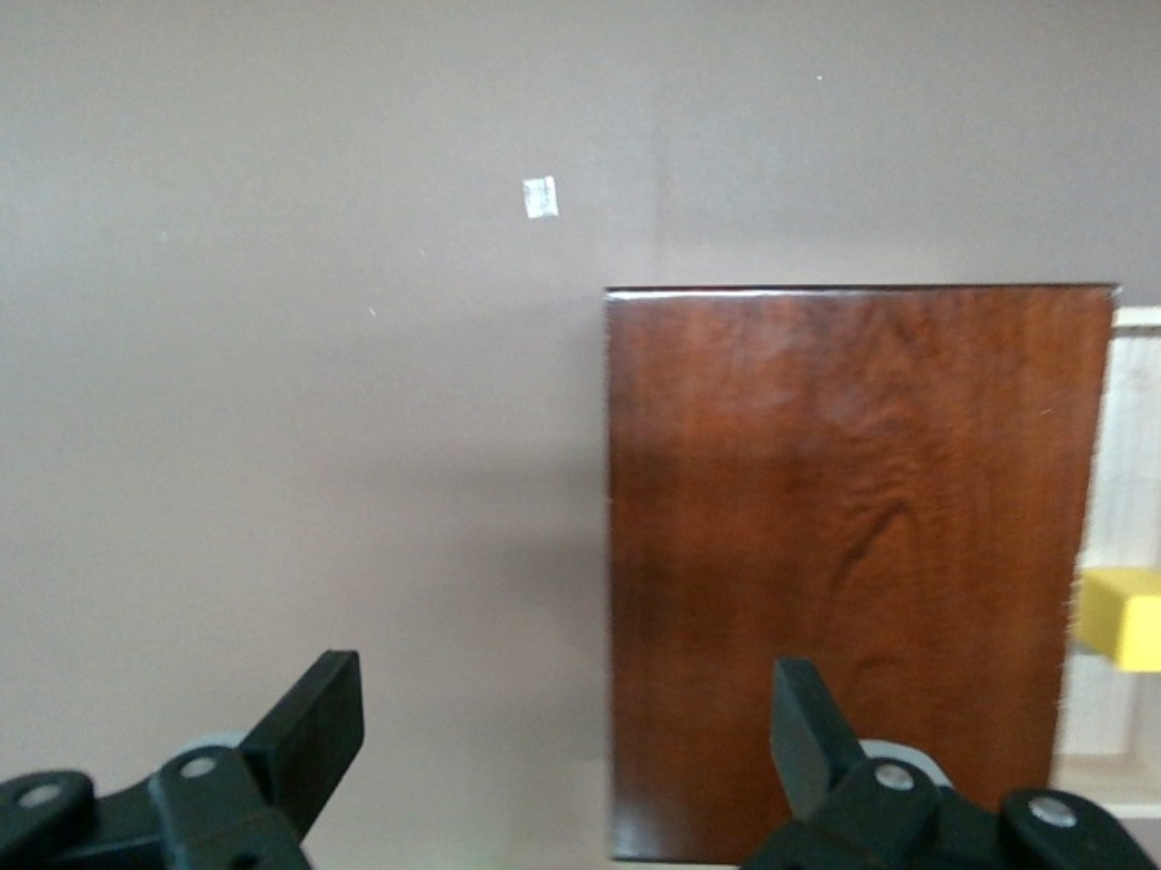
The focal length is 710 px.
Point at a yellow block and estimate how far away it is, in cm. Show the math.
Pixel: (1118, 611)
Edge pixels: (1118, 568), (1118, 666)
Size in the image = 666 - 568 = 98 px
Actual size ~ 6.4 cm
Depth = focal length * actual size / size in the image = 710 * 6.4 / 98 = 46.4 cm
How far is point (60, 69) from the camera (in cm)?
56.0
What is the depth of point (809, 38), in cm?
52.3
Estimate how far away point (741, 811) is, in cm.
41.6
